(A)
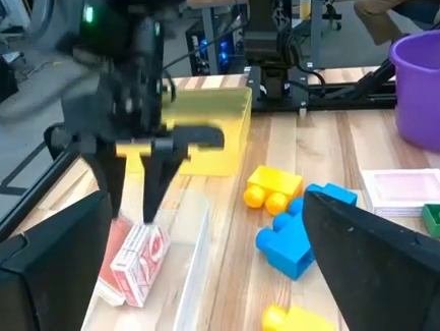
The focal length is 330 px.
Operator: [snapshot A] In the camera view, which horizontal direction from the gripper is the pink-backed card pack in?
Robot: right
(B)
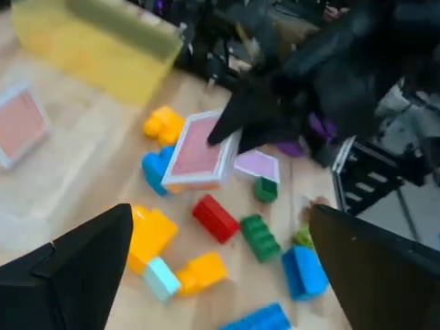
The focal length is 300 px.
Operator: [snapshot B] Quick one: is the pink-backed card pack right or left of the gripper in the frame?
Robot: left
